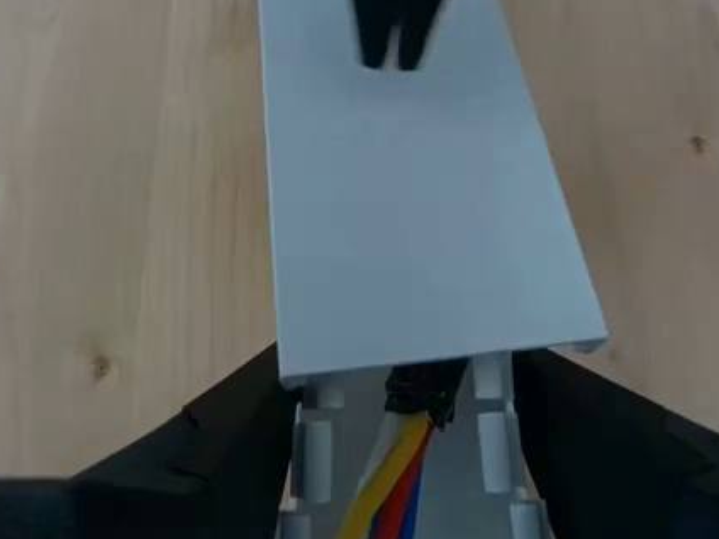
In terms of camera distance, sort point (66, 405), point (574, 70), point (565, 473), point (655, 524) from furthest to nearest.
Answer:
point (574, 70) → point (66, 405) → point (565, 473) → point (655, 524)

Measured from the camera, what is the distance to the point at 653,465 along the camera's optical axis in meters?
0.06

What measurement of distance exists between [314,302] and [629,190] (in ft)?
0.34

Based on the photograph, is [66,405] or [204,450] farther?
[66,405]

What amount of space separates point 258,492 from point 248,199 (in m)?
0.09

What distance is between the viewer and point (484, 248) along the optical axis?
89 millimetres

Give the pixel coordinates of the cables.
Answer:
[387, 482]

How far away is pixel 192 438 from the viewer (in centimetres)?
6.6

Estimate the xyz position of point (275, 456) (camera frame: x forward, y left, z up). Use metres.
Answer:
(0.083, 0.013, -0.028)

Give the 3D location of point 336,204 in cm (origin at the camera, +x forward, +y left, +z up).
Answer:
(9.3, 0.4, 1.1)

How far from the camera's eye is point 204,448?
0.208ft

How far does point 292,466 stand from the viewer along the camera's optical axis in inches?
3.53

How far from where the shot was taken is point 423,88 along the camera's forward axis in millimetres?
102

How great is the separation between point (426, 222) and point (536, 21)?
0.362 feet

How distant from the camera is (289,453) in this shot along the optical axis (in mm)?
94

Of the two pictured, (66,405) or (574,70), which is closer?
(66,405)

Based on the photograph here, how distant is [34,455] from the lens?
0.435 ft

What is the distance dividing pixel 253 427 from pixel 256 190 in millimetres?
92
